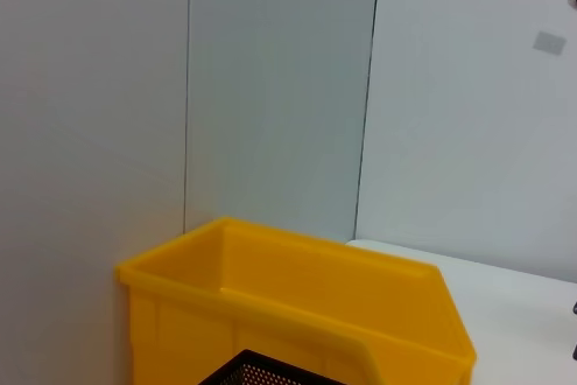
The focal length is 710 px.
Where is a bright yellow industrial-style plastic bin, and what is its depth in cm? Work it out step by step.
Position in the image: (365, 319)
Edge pixels: (129, 313), (475, 360)
Span in the image = sqrt((475 - 129)^2 + (360 - 313)^2) = 349 px
Real span: about 24.2 cm
Distance = focal length * real span / span in the image = 710 * 24.2 / 349 = 49.2 cm
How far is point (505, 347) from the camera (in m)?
0.649
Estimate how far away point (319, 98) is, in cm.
75.1
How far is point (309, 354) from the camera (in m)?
0.417
